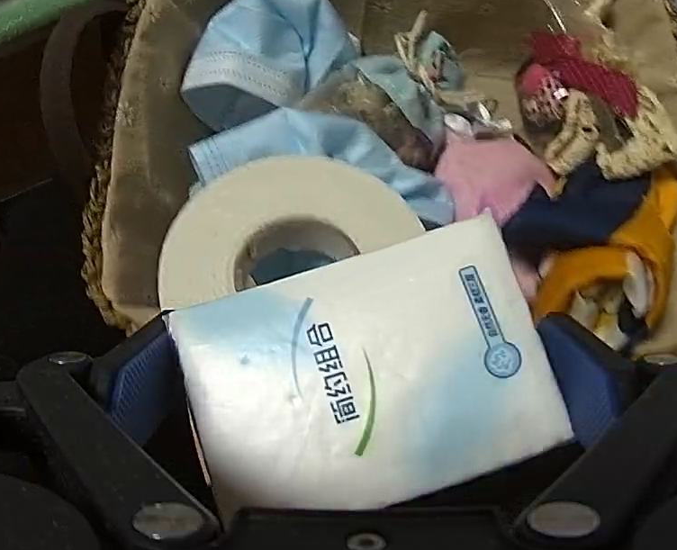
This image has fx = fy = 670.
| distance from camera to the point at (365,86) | 27 centimetres |
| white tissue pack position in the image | (373,373) |
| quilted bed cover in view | 0 |
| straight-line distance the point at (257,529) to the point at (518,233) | 17 centimetres |
